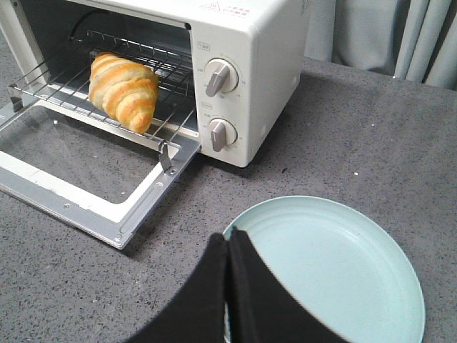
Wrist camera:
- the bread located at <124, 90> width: 80 mm
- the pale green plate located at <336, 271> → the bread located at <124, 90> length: 300 mm
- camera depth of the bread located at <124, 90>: 395 mm
